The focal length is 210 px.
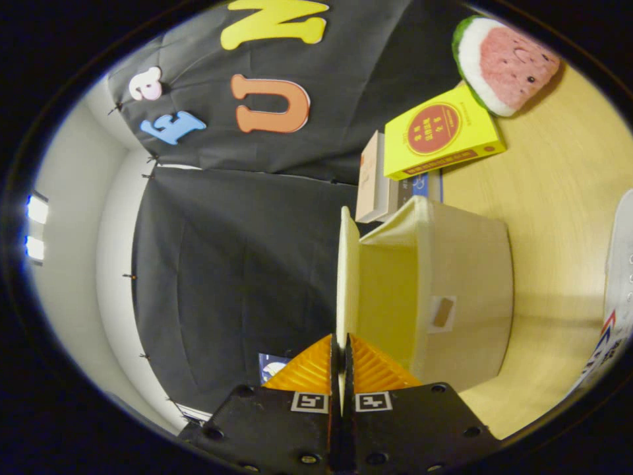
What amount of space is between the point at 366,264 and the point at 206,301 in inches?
37.99

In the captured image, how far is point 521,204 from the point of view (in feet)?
0.615

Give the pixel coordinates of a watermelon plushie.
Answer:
(502, 63)

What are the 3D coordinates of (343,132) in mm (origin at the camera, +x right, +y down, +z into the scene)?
(84, -440, 687)

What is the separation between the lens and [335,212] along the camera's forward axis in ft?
3.287

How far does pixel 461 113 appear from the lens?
0.243m

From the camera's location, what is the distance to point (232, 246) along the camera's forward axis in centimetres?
100.2

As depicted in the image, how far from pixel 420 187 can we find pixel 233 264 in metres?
0.907

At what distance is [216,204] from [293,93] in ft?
2.436

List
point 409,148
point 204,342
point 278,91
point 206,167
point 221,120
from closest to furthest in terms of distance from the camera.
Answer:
point 409,148 < point 278,91 < point 221,120 < point 204,342 < point 206,167

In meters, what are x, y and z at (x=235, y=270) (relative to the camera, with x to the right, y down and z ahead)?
(-0.408, 0.180, 0.990)

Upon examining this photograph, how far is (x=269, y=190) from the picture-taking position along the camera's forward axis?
1.022 metres

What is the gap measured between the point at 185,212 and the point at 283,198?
0.581 m

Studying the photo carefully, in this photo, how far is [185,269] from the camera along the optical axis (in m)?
0.976

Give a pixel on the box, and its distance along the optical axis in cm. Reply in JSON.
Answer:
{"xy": [440, 290], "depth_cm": 16.2}

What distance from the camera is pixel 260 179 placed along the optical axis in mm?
1027

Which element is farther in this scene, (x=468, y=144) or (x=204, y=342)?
(x=204, y=342)

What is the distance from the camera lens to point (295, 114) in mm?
624

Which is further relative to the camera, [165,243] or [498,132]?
[165,243]

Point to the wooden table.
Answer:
(552, 190)
